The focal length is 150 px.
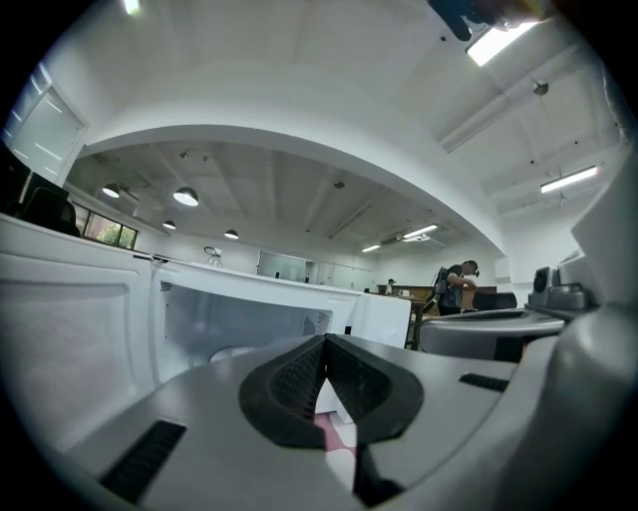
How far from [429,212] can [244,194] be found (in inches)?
207.06

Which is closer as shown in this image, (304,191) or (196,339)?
(196,339)

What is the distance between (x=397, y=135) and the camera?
1441 millimetres

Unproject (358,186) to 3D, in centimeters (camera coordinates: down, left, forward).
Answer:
(-171.1, -88.8, 330.8)

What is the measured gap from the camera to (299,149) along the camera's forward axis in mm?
1154

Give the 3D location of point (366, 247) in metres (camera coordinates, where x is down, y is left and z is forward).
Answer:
(-0.439, -1.757, 5.661)

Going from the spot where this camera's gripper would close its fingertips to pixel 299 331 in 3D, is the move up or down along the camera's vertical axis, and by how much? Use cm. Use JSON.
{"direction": "down", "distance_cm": 18.2}

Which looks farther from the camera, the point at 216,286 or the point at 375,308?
the point at 375,308

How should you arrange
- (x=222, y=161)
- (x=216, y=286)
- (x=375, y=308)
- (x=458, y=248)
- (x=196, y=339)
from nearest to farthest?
(x=216, y=286) → (x=375, y=308) → (x=196, y=339) → (x=222, y=161) → (x=458, y=248)

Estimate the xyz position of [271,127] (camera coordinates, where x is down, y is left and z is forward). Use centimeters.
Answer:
(-111.1, 41.5, 100.3)

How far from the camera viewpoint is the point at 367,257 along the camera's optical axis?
5751 millimetres

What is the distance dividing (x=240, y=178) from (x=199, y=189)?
5.346ft

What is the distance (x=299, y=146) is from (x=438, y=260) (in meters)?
4.971

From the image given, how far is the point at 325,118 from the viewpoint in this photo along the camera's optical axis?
3.873 ft

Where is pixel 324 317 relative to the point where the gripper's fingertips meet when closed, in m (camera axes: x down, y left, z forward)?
(0.057, 0.001, 0.157)

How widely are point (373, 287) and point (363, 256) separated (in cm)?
126.6

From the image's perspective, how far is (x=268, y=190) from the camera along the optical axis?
12.519 ft

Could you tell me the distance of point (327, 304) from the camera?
0.761 feet

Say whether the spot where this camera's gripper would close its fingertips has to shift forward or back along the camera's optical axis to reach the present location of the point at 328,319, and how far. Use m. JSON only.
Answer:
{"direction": "forward", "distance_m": 0.134}

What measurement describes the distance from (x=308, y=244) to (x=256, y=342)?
521.2cm

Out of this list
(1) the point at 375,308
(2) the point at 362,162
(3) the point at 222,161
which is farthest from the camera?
(3) the point at 222,161

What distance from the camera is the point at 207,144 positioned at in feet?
7.045

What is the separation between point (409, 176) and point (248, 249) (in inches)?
200.73

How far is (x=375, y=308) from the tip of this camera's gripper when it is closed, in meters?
0.144

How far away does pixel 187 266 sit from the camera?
0.176 metres

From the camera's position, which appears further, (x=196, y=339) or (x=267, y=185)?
(x=267, y=185)

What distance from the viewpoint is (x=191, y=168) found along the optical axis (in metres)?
2.734
